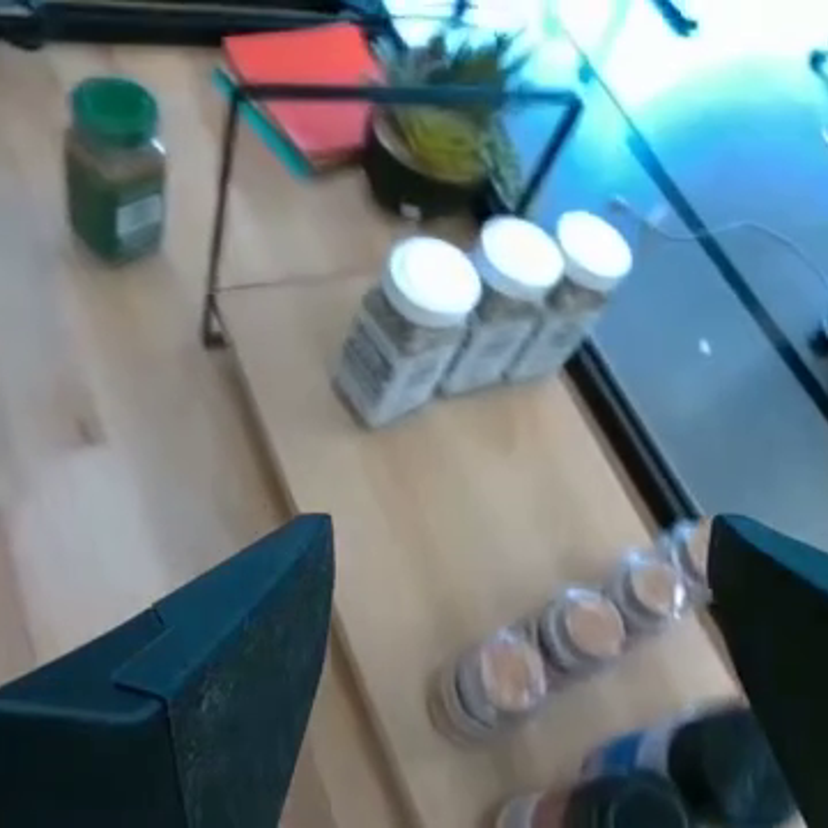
Measure how far the green-lidded jar @ column 111, row 146 is from the gripper's fingertips.
A: 380 millimetres
B: 224 millimetres
A
I want to know the distance between the gripper fingertips and the white-capped spice jar @ column 592, row 242.
A: 690 millimetres
B: 321 millimetres
C: 1480 millimetres
B
